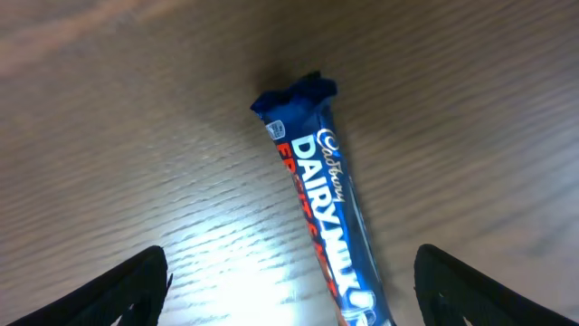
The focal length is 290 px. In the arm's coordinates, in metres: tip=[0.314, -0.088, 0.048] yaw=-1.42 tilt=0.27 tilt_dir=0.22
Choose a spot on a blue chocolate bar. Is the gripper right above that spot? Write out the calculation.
Blue chocolate bar: at (292, 109)
Where the gripper would land: (289, 210)
Offset right in the picture ≈ 0.002 m
Offset up in the picture ≈ 0.052 m
Picture right, in the arm's axes = (cos(yaw), sin(yaw)) = (cos(-1.42), sin(-1.42)) = (0.150, -0.989)
Picture up, in the arm's axes = (-sin(yaw), cos(yaw)) = (0.989, 0.150)
Move = offset right * picture right + offset up * picture up = 0.002 * (0.150, -0.989) + 0.052 * (0.989, 0.150) = (0.052, 0.006) m
Goal = tip + move = (0.314, -0.088) + (0.052, 0.006) = (0.366, -0.082) m
Length of the move = sqrt(0.052^2 + 0.006^2) = 0.052 m
Lined up (within 0.02 m)? 0.052 >= 0.02, so no
